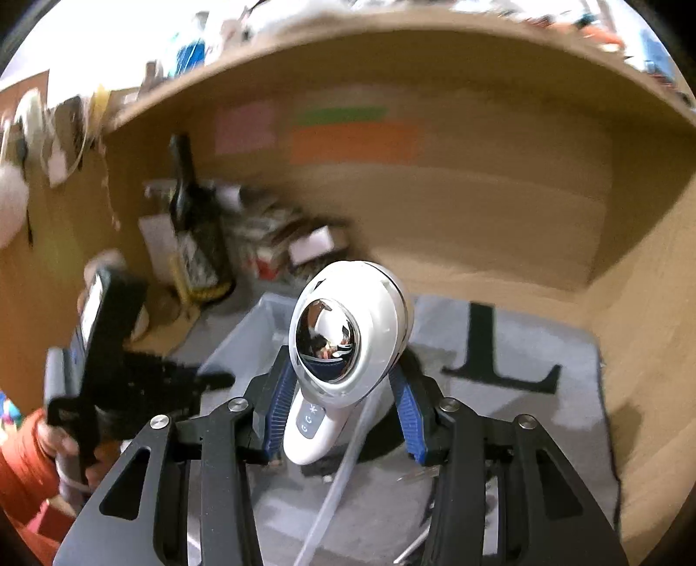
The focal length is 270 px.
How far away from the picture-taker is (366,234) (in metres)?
0.43

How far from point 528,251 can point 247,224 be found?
42.9cm

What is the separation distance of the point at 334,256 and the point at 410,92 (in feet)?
0.92

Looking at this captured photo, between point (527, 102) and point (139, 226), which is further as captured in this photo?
point (139, 226)

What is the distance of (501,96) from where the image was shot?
0.23 meters

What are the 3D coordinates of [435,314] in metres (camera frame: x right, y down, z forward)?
(0.139, 0.041, 0.371)

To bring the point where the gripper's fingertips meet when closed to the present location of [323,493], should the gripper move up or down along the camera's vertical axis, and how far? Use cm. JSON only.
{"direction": "down", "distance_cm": 14.2}

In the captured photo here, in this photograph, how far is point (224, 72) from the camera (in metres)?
0.17

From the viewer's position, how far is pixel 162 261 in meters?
0.43

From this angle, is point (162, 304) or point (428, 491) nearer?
point (428, 491)

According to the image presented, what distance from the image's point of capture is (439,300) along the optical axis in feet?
1.30

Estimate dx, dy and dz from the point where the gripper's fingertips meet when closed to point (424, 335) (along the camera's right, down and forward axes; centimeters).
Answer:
(11.2, 2.9, 21.0)

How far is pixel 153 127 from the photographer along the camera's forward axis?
1.149 feet

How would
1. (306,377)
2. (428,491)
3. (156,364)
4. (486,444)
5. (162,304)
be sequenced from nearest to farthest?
(486,444)
(306,377)
(428,491)
(156,364)
(162,304)

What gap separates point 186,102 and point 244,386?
394 millimetres

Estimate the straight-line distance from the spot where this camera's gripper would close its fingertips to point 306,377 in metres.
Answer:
0.03

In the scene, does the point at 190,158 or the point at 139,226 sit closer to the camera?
the point at 190,158

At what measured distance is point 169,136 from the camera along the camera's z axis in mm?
394

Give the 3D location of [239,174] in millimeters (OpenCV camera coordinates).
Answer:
(-197, -220, 467)

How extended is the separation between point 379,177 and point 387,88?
0.455 feet

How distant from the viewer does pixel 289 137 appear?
39.1 centimetres

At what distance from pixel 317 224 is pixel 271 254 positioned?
0.08 metres

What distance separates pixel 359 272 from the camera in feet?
0.33

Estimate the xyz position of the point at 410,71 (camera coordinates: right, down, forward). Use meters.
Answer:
(0.084, -0.255, 0.233)

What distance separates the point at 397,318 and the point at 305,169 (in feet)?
1.26

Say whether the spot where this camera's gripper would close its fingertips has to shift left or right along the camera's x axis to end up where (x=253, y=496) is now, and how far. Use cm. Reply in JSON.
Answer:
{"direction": "left", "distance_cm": 7.8}

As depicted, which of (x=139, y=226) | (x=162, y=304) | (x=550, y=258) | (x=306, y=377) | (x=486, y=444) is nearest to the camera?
(x=486, y=444)
